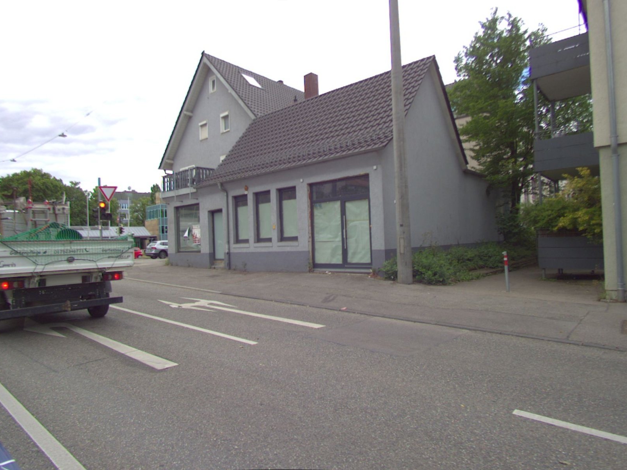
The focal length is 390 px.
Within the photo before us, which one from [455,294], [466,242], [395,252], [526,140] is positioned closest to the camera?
[455,294]

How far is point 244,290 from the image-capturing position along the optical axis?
436 inches

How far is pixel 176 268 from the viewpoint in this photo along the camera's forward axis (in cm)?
1800

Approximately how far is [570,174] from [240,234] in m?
11.7

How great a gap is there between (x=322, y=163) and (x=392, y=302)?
5250mm

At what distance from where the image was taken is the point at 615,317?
22.8ft

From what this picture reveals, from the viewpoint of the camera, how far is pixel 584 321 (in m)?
6.75

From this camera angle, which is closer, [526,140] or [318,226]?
[318,226]

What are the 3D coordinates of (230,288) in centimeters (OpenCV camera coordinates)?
(-252, 157, 1164)

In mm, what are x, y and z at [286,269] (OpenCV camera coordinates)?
(-967, 1170, 13652)

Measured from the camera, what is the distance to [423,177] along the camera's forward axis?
13433 millimetres

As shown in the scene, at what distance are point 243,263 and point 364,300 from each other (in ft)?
23.9

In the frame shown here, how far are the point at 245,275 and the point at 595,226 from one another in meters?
11.0

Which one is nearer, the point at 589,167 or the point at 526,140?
the point at 589,167

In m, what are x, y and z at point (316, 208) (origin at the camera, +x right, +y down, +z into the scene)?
(0.09, -0.86, 13.11)

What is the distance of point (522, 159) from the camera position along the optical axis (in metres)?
20.1

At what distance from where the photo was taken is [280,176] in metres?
13.5

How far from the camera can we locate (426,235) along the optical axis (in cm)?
1345

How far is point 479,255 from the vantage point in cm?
1513

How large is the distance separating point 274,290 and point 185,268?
8.25 metres

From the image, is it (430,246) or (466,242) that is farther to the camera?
(466,242)

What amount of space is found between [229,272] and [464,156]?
1038 centimetres

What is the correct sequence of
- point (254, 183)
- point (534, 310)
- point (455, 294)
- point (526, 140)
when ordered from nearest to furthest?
point (534, 310), point (455, 294), point (254, 183), point (526, 140)
